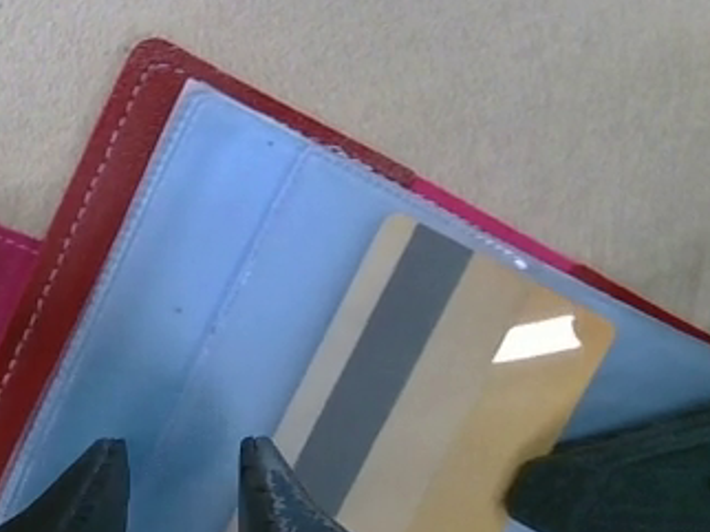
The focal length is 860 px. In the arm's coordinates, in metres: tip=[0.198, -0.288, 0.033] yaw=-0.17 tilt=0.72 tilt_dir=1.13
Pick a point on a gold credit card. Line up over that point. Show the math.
Gold credit card: pixel (450, 371)
Spot straight below the gripper: (171, 438)
Gap right in the image ~ 0.055 m
Gap up in the image ~ 0.009 m
Image right, in the arm's axes = (cos(yaw), sin(yaw)) = (cos(-0.17), sin(-0.17)) = (0.986, -0.169)
Image up, in the arm's axes = (-sin(yaw), cos(yaw)) = (0.169, 0.986)
Move = gap right * image right + gap up * image up = 0.055 * (0.986, -0.169) + 0.009 * (0.169, 0.986) = (0.056, 0.000) m
New position = tip + move = (0.198, -0.288) + (0.056, 0.000) = (0.254, -0.288) m
Distance to move = sqrt(0.056**2 + 0.000**2) = 0.056 m
Lined up to begin with (within 0.02 m)? 0.056 >= 0.02, so no
